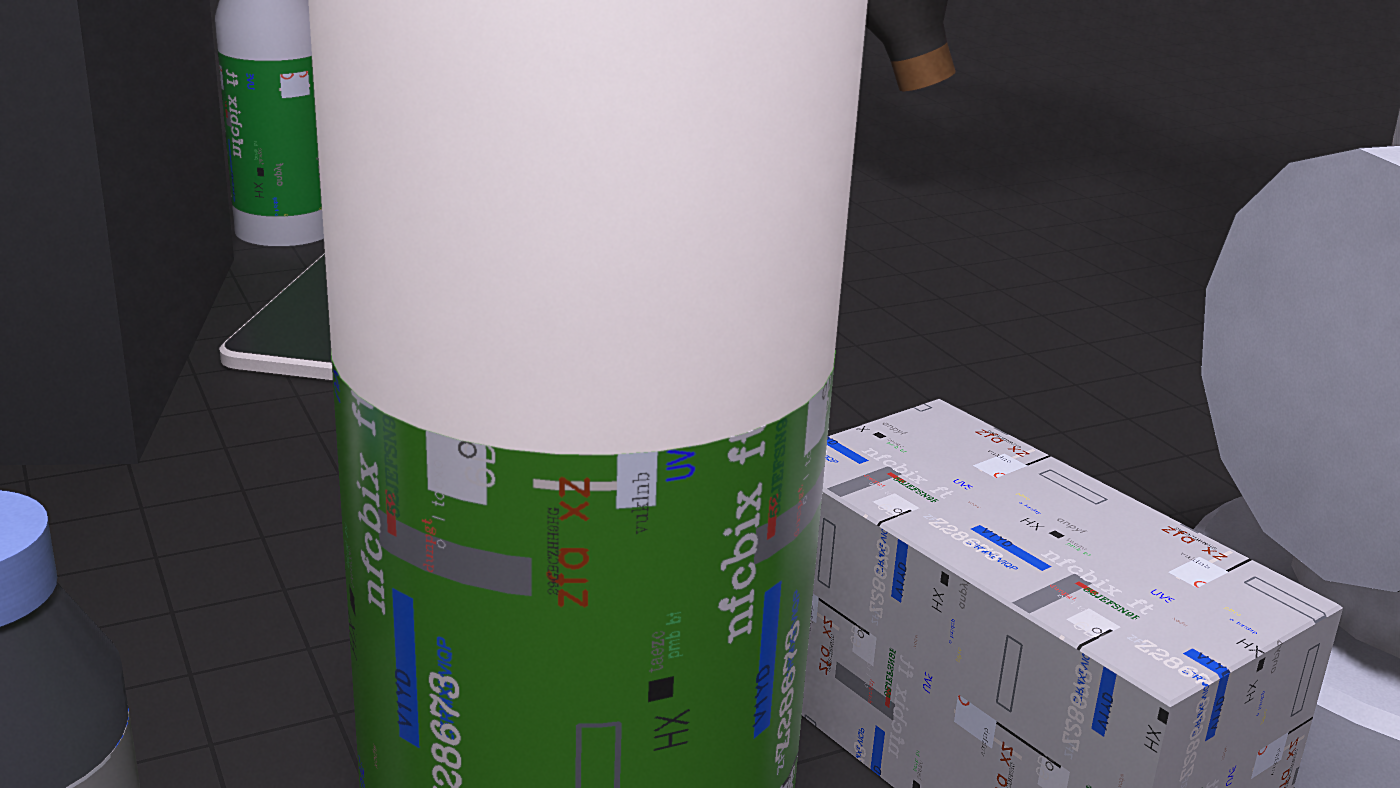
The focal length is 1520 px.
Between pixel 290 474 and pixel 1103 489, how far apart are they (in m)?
0.283

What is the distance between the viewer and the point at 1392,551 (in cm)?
36.7

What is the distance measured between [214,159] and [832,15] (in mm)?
508

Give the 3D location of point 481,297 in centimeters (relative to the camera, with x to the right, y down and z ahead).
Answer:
(-3.2, -1.4, 22.0)

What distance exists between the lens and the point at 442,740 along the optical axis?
25.9 cm

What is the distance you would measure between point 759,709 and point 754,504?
0.044 m

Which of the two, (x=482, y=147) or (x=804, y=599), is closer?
(x=482, y=147)

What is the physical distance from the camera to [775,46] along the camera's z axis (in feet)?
0.695

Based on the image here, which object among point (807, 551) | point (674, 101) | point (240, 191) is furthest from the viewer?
point (240, 191)

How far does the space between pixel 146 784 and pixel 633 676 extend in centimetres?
19.6

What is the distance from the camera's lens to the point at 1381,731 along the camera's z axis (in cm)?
37.8

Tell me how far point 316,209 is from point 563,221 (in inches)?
21.66

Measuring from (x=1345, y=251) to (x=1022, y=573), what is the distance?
0.113 m

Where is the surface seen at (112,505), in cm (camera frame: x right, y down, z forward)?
(-19.7, 3.7, 50.8)

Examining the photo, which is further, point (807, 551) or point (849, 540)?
point (849, 540)

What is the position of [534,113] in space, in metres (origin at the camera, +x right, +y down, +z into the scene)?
(-0.023, -0.038, 0.206)

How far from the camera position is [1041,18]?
1300mm

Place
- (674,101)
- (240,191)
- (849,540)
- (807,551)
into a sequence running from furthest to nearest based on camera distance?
(240,191), (849,540), (807,551), (674,101)

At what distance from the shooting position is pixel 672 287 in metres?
0.220

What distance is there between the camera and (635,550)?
9.36 inches

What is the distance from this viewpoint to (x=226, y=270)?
2.278ft

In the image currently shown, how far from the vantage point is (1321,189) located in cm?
37.7
